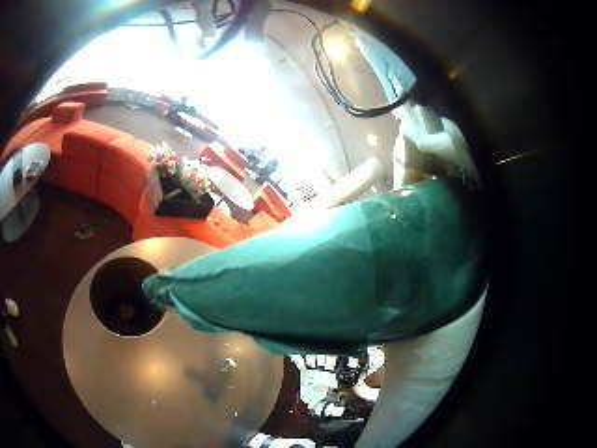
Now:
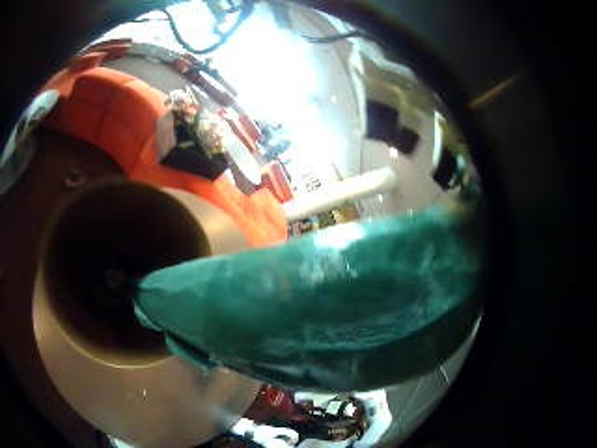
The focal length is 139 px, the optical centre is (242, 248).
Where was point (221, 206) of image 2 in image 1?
[215, 242]
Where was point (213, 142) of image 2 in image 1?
[197, 185]
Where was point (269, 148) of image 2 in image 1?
[259, 171]
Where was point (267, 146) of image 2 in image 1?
[257, 169]
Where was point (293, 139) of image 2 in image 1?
[280, 157]
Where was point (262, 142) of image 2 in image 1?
[251, 168]
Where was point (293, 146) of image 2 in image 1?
[281, 164]
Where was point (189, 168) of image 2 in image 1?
[180, 214]
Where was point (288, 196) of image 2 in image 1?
[285, 214]
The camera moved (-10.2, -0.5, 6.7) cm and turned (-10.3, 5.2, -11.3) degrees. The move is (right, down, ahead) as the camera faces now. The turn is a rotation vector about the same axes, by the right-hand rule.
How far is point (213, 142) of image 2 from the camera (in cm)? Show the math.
Match in image 1: (197, 185)
Lens distortion: too large to triangulate
Depth by eye ≈ 69.0 cm
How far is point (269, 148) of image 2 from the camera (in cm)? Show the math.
Match in image 1: (259, 171)
Lens distortion: too large to triangulate
Depth by eye ≈ 426.6 cm
